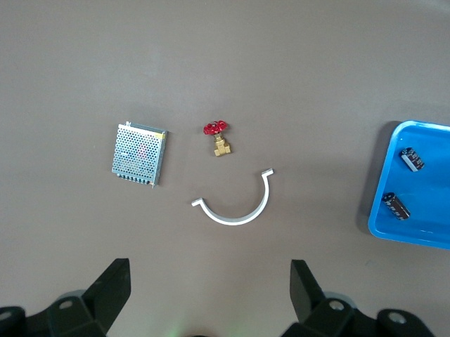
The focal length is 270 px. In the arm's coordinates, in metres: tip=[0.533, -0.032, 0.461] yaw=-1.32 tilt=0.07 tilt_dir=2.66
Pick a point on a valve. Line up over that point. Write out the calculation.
Valve: at (214, 129)
Where the gripper would land: (232, 170)
Gap right in the picture ≈ -0.033 m
Gap up in the picture ≈ 0.093 m
Picture right, in the arm's axes = (cos(yaw), sin(yaw)) = (cos(-1.32), sin(-1.32)) = (0.248, -0.969)
Picture up, in the arm's axes = (-sin(yaw), cos(yaw)) = (0.969, 0.248)
Move = gap right · picture right + gap up · picture up = -0.033 · (0.248, -0.969) + 0.093 · (0.969, 0.248) = (0.082, 0.055) m
Goal = tip + move = (0.533, -0.032) + (0.082, 0.055) = (0.615, 0.023) m
Distance to move = √(0.082² + 0.055²) = 0.099 m
Lined up already (within 0.02 m)? 0.099 ≥ 0.02, so no
